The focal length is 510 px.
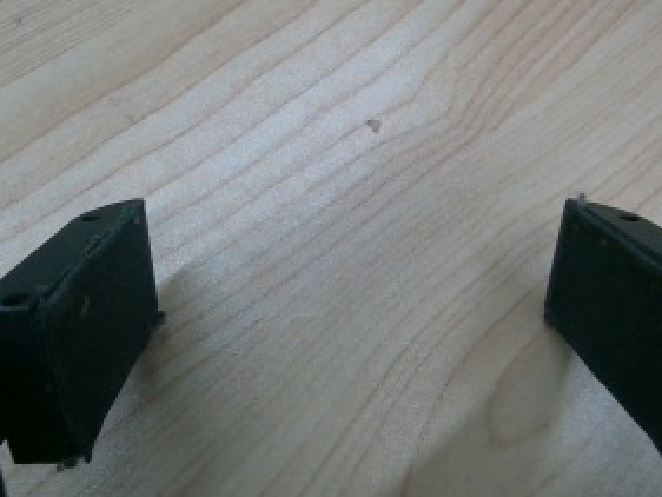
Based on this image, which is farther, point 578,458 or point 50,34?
point 50,34

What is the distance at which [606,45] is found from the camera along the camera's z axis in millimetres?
137

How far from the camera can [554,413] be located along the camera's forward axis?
10.9 cm

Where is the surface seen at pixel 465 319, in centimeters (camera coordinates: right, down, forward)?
(3.0, 1.6, 11.4)

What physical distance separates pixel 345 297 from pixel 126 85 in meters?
0.08

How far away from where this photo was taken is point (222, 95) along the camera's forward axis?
131 mm

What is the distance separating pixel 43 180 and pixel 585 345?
12.2cm

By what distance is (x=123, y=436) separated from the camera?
0.337ft

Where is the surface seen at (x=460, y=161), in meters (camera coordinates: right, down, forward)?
(0.032, -0.022, 0.128)

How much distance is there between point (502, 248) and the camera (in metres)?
0.12

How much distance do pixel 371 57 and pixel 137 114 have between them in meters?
0.06

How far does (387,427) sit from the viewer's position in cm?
10.6

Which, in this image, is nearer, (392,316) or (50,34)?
(392,316)

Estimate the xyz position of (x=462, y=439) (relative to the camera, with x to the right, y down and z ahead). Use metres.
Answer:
(0.027, 0.039, 0.106)

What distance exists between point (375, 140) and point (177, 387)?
7.4 centimetres

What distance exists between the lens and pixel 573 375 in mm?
111

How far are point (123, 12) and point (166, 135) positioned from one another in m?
0.04

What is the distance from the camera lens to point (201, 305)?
0.367 feet

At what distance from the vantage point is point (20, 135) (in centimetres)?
12.4

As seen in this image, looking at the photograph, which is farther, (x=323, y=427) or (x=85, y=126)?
(x=85, y=126)

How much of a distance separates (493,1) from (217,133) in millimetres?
85
